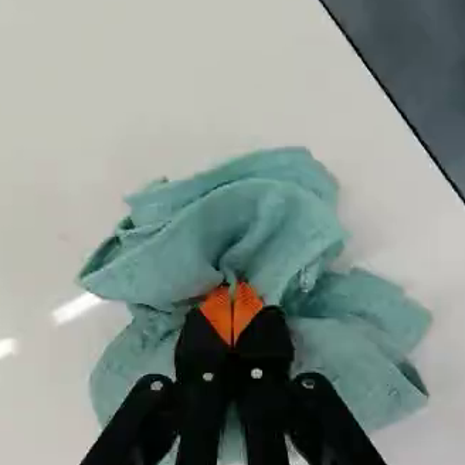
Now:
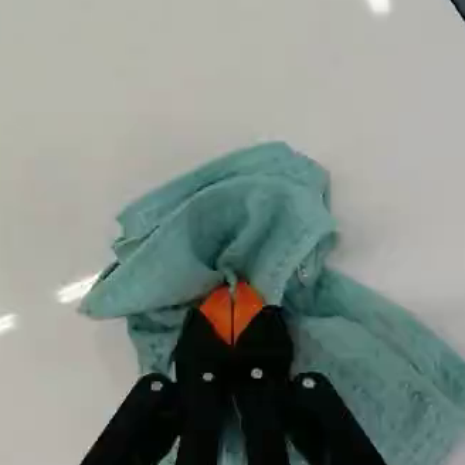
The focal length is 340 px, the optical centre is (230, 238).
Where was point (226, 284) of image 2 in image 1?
moved
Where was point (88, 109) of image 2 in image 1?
[13, 141]
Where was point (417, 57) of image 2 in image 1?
[306, 69]
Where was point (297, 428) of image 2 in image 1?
on the gripper
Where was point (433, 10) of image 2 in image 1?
[318, 24]
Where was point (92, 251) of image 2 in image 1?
[24, 275]
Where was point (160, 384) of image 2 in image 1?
on the gripper
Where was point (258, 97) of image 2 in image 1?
[166, 117]
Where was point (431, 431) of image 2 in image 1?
hidden
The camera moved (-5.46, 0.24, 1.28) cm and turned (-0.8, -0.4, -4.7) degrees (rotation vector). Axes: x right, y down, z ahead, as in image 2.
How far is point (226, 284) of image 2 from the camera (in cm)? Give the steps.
Match in image 1: it moved, so can't triangulate
Estimated depth ≈ 16.9 cm
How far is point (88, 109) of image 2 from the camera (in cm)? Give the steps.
Match in image 1: (13, 141)
Lens distortion: small
Corrected for the turn = (13, 141) rotated by (0.8, 0.4, 4.7) degrees = (24, 119)
Shift in x = 24 - 88 = -64 px
Pixels from centre = 24 - 230 = -206 px
Depth = (focal length · move right - pixels from centre · move ahead) / shift = (340 · (-5.46) - (-206) · 1.28) / (-64) = (-1856.4 - (-263.68)) / (-64) = -1592.72 / (-64) = 24.9 cm
